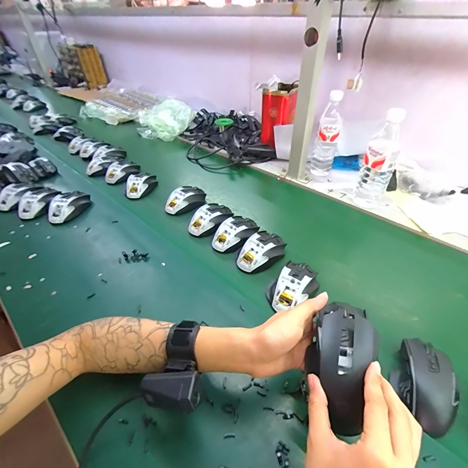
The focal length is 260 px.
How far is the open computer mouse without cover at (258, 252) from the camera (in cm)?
54.3
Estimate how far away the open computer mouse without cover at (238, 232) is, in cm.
58.8
